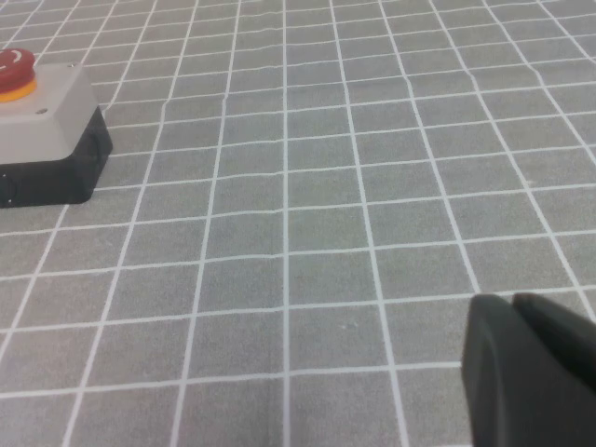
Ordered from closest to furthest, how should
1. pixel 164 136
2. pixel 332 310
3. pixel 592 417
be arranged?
pixel 592 417, pixel 332 310, pixel 164 136

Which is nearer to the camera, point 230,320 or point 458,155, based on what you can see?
point 230,320

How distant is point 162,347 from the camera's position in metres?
0.276

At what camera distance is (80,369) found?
27.3 cm

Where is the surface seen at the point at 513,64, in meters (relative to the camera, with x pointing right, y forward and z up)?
(0.174, 0.444, 0.129)

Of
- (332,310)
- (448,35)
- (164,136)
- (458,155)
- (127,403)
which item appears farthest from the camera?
(448,35)

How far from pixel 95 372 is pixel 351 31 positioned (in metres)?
0.385

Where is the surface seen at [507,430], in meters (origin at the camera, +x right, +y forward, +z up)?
(0.029, 0.075, -0.027)

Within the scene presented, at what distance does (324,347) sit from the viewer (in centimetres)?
26.6

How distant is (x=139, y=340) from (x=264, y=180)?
137mm

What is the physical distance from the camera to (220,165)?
1.267 ft

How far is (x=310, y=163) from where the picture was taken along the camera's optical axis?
1.234 ft

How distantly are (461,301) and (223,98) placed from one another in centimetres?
26.5

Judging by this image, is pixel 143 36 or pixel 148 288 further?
pixel 143 36

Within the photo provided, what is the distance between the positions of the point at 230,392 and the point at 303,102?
0.252 metres

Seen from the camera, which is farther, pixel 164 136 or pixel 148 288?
pixel 164 136

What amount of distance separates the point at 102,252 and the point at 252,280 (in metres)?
0.096

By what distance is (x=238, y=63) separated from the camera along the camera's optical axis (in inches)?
19.52

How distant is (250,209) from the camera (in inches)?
13.70

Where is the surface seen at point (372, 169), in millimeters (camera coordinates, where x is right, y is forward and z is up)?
(53, 365, 40)

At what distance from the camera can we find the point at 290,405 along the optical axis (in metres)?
0.246

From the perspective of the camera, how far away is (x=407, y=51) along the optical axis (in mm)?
479

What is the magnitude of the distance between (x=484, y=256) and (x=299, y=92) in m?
0.216
